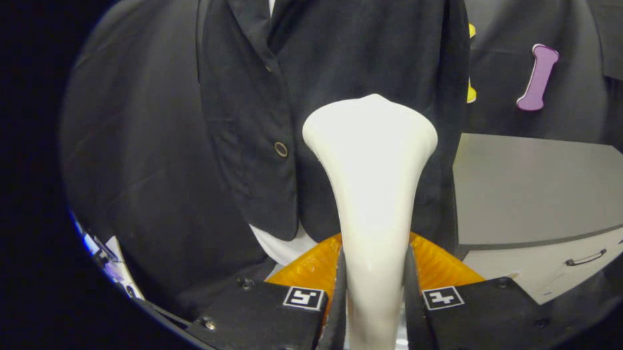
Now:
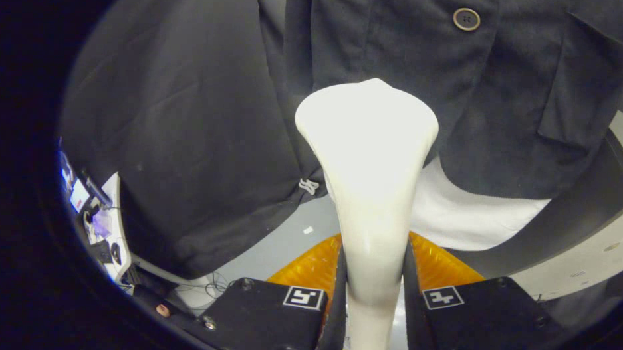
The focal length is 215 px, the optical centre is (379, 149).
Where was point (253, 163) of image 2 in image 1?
[226, 233]
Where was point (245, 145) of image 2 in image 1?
[216, 218]
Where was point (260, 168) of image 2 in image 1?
[232, 236]
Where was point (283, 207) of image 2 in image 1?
[261, 268]
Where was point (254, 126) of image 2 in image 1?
[220, 202]
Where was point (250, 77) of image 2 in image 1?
[209, 162]
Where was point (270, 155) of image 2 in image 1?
[238, 225]
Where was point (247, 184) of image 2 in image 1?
[224, 250]
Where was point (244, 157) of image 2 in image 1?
[217, 228]
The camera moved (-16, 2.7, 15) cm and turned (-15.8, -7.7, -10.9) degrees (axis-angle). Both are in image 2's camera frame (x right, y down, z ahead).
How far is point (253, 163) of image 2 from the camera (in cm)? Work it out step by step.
In image 1: (226, 233)
Lens distortion: too large to triangulate
Estimated depth ≈ 80.3 cm
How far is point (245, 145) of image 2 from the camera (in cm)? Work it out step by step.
In image 1: (216, 218)
Lens distortion: too large to triangulate
Estimated depth ≈ 73.5 cm
